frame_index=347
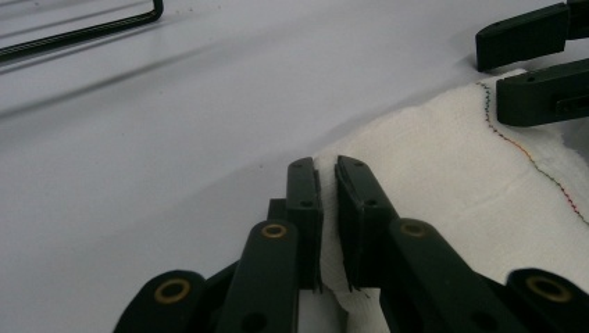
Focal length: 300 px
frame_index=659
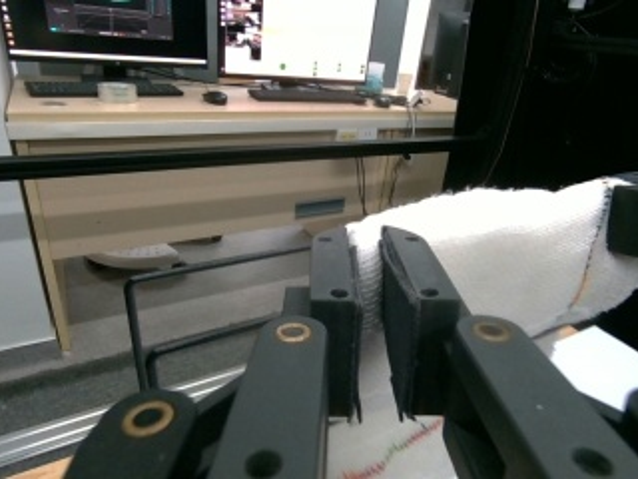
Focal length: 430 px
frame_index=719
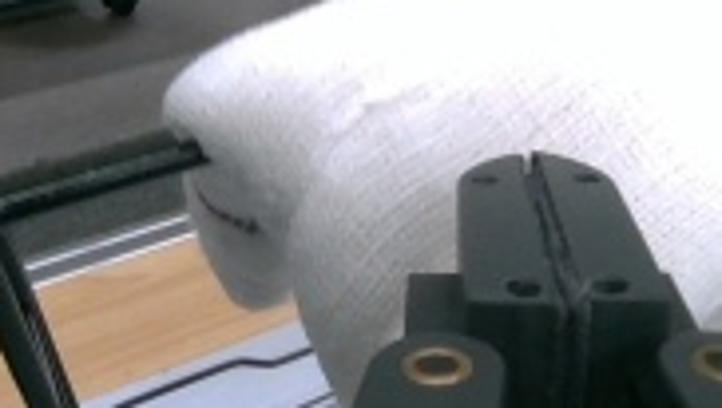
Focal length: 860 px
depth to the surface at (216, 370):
16.1 inches
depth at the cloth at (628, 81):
4.9 inches
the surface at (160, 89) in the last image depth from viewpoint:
62.5 inches
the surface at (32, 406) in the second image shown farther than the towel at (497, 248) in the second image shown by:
40.8 inches
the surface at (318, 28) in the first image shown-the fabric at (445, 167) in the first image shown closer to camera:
the fabric at (445, 167) in the first image shown
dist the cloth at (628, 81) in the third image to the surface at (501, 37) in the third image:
0.8 inches
